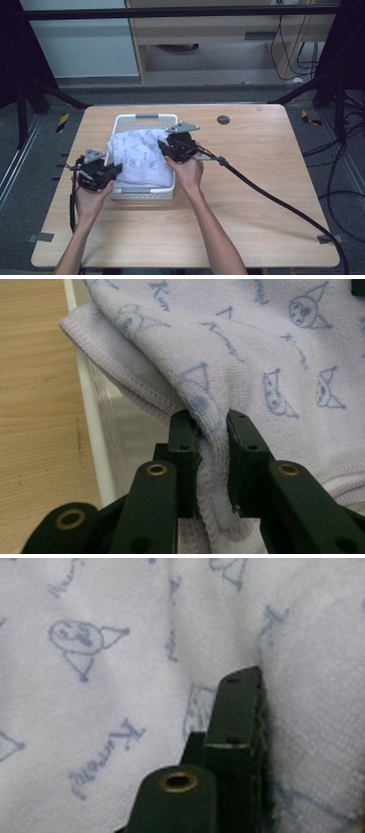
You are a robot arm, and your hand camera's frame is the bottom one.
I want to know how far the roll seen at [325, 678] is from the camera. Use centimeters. Roughly 8.3 cm.
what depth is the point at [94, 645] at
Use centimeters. 16.4 cm, roughly.
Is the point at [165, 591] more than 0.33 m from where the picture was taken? no
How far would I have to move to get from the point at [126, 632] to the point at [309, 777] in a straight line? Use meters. 0.099 m
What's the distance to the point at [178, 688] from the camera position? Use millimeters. Its depth is about 141 mm.
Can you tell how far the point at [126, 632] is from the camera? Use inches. Close to 6.5 in.
